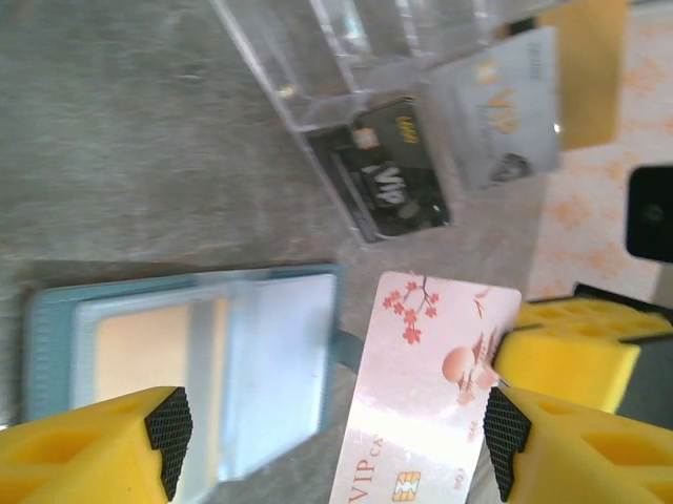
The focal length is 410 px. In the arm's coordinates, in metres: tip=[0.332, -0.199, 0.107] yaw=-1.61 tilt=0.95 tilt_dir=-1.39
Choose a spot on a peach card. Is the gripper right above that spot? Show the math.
Peach card: at (158, 352)
Spot straight below the gripper: (145, 317)
Gap right in the image ≈ 0.003 m
Gap up in the image ≈ -0.014 m
Image right, in the arm's axes = (cos(yaw), sin(yaw)) = (cos(-1.61), sin(-1.61)) = (-0.039, -0.999)
Image up, in the arm's axes = (-sin(yaw), cos(yaw)) = (0.999, -0.039)
Move = gap right · image right + gap up · image up = 0.003 · (-0.039, -0.999) + (-0.014) · (0.999, -0.039) = (-0.014, -0.002) m
Target = tip + move = (0.332, -0.199) + (-0.014, -0.002) = (0.318, -0.201) m
Distance to move = √((-0.014)² + (-0.002)²) = 0.014 m
Lined up (within 0.02 m)? 0.014 < 0.02, so yes
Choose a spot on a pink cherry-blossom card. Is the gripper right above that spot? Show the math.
Pink cherry-blossom card: at (431, 389)
Spot straight below the gripper: (145, 317)
Gap right in the image ≈ 0.050 m
Gap up in the image ≈ -0.022 m
Image right, in the arm's axes = (cos(yaw), sin(yaw)) = (cos(-1.61), sin(-1.61)) = (-0.039, -0.999)
Image up, in the arm's axes = (-sin(yaw), cos(yaw)) = (0.999, -0.039)
Move = gap right · image right + gap up · image up = 0.050 · (-0.039, -0.999) + (-0.022) · (0.999, -0.039) = (-0.024, -0.049) m
Target = tip + move = (0.332, -0.199) + (-0.024, -0.049) = (0.308, -0.248) m
Distance to move = √((-0.024)² + (-0.049)²) = 0.055 m
Lined up (within 0.02 m)? 0.055 ≥ 0.02, so no
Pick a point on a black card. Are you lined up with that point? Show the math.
Black card: at (391, 173)
Spot straight below the gripper: (145, 317)
Gap right in the image ≈ 0.130 m
Gap up in the image ≈ 0.039 m
Image right, in the arm's axes = (cos(yaw), sin(yaw)) = (cos(-1.61), sin(-1.61)) = (-0.039, -0.999)
Image up, in the arm's axes = (-sin(yaw), cos(yaw)) = (0.999, -0.039)
Move = gap right · image right + gap up · image up = 0.130 · (-0.039, -0.999) + 0.039 · (0.999, -0.039) = (0.034, -0.131) m
Target = tip + move = (0.332, -0.199) + (0.034, -0.131) = (0.366, -0.330) m
Distance to move = √(0.034² + (-0.131)²) = 0.135 m
Lined up (within 0.02 m)? 0.135 ≥ 0.02, so no
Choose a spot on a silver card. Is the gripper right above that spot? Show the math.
Silver card: at (505, 105)
Spot straight below the gripper: (145, 317)
Gap right in the image ≈ 0.166 m
Gap up in the image ≈ 0.073 m
Image right, in the arm's axes = (cos(yaw), sin(yaw)) = (cos(-1.61), sin(-1.61)) = (-0.039, -0.999)
Image up, in the arm's axes = (-sin(yaw), cos(yaw)) = (0.999, -0.039)
Move = gap right · image right + gap up · image up = 0.166 · (-0.039, -0.999) + 0.073 · (0.999, -0.039) = (0.066, -0.169) m
Target = tip + move = (0.332, -0.199) + (0.066, -0.169) = (0.398, -0.368) m
Distance to move = √(0.066² + (-0.169)²) = 0.181 m
Lined up (within 0.02 m)? 0.181 ≥ 0.02, so no
